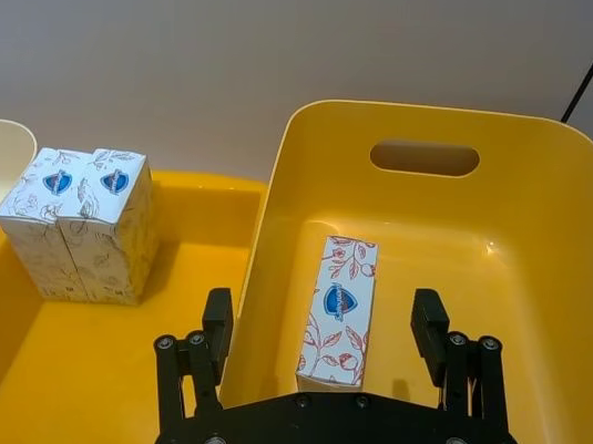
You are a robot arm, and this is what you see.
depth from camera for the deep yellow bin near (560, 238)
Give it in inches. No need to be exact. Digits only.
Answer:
12
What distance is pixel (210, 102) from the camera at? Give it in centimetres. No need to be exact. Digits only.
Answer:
33
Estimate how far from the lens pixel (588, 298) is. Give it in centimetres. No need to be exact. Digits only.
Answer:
27
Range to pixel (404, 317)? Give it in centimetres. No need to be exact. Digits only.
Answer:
33
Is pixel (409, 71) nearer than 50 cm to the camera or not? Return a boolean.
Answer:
true
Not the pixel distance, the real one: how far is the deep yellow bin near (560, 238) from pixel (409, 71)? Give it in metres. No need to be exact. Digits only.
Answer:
0.16
